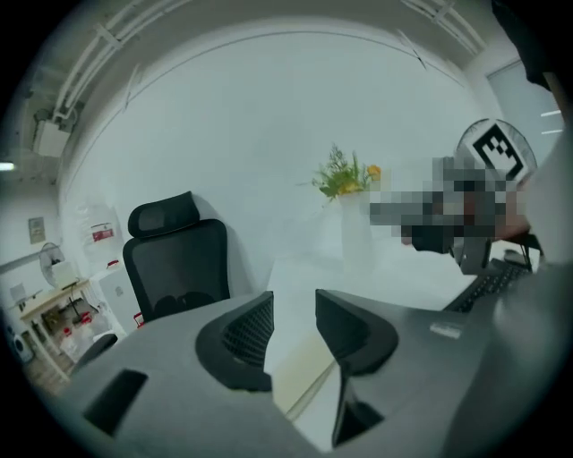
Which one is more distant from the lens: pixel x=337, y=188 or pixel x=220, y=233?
pixel x=220, y=233

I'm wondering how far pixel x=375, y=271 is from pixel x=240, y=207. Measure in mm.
551

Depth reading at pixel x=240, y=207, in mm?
556

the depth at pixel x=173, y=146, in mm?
506

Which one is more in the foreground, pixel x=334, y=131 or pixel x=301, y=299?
pixel x=301, y=299

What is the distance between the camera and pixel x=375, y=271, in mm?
350

